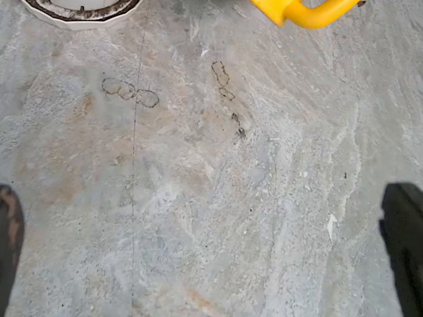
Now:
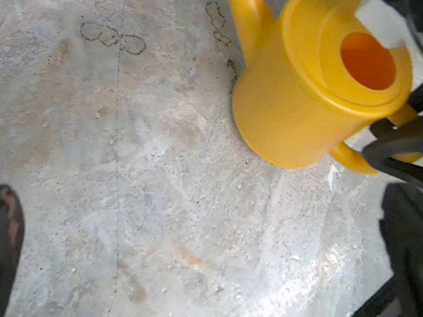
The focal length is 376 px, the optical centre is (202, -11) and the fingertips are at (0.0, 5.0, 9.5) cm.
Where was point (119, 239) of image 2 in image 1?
[134, 279]
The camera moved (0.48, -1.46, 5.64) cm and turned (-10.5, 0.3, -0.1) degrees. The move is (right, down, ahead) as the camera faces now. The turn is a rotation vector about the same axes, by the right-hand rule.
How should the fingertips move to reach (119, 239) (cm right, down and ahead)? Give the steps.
Same point in image 1: (134, 279)
Lens distortion: small
Corrected for the turn = (134, 279) rotated by (10.5, -0.3, 0.1) degrees = (139, 182)
Disparity in y = 182 - 239 = -57 px
Pixels from centre = 182 - (-11) = 193 px
Depth = (focal length × move down - pixels from centre × move ahead) / disparity = (376 × (-1.46) - 193 × 5.64) / (-57) = (-548.96 - 1088.52) / (-57) = -1637.48 / (-57) = 28.7 cm
Right of the camera ≈ -6.3 cm
Down from the camera ≈ 17.9 cm
Offset = (right, down, depth) - fingertips = (-6.3, 17.9, 28.7) - (0.0, 5.0, 9.5) = (-6.3, 12.9, 19.2) cm
Would closing now pinch that exact spot? no
